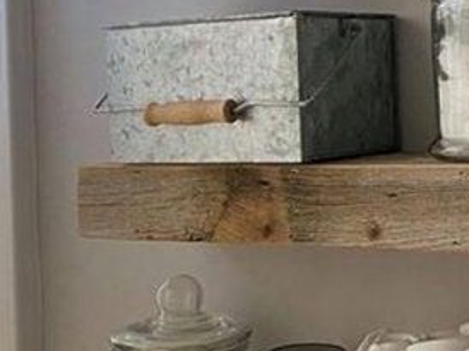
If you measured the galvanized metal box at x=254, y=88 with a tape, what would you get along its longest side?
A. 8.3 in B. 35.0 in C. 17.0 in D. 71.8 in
A
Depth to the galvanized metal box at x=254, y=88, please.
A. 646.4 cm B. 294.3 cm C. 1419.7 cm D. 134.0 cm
D
